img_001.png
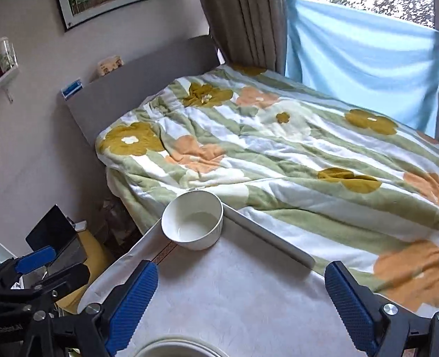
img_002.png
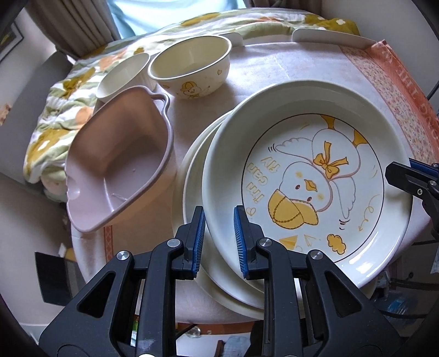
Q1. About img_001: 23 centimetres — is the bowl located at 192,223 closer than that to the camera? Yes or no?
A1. no

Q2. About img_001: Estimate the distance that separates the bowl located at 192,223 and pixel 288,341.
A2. approx. 27.0 centimetres

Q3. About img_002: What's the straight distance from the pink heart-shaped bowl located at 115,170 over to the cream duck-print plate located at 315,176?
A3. approx. 22.8 centimetres

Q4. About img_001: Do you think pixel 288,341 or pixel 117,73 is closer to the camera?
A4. pixel 288,341

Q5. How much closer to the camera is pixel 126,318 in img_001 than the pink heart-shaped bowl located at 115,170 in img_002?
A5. 11.8 centimetres

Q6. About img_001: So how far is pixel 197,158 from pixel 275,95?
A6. approx. 57.9 centimetres

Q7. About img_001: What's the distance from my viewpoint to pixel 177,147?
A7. approx. 90.3 centimetres

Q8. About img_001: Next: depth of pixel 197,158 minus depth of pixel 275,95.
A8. approx. -22.5 centimetres

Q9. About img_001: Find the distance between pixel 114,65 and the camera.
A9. approx. 95.5 centimetres

